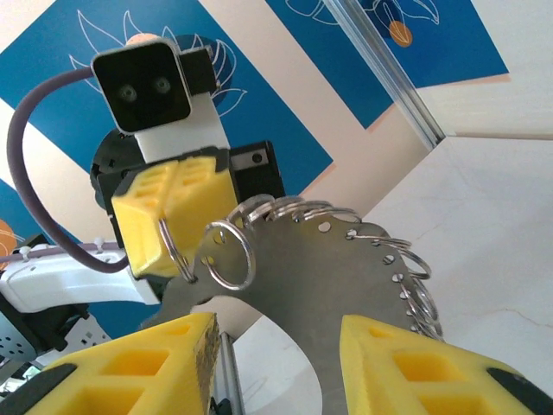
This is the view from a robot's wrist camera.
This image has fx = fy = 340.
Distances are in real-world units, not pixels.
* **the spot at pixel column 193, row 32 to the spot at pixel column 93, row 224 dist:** 459 mm
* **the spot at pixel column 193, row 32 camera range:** 694 mm
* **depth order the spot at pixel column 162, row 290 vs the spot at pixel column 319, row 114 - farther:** The spot at pixel column 319, row 114
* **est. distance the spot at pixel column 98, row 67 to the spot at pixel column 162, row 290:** 201 mm
